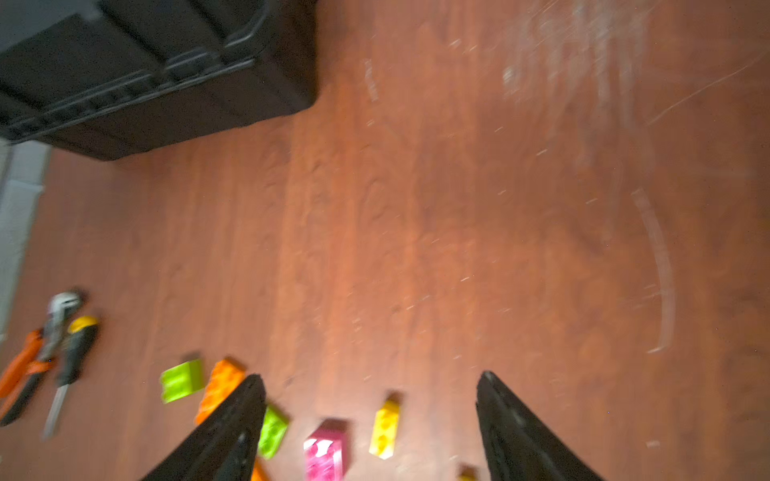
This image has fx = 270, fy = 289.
how far should the hand go to the side and up or down to be in front of the pink brick at (325, 453)
Measure in meters.
The lateral and vertical move bringing the gripper in line with the pink brick at (325, 453) is 0.042 m to the left and 0.174 m down.
How far should I advance the hand so its fingertips are level with the yellow brick at (386, 429) in meters?
The forward offset of the yellow brick at (386, 429) from the gripper's fingertips along the gripper's axis is 0.075 m.
How far sideways must you move the gripper to be aligned with the yellow brick at (386, 429) in meters?
The sideways correction needed to align the end effector with the yellow brick at (386, 429) is 0.010 m to the right.
How much approach distance remains between the fingertips and the pink brick at (325, 453) in meters?
Along the gripper's pointing direction, the pink brick at (325, 453) lies ahead of the fingertips by 0.068 m.
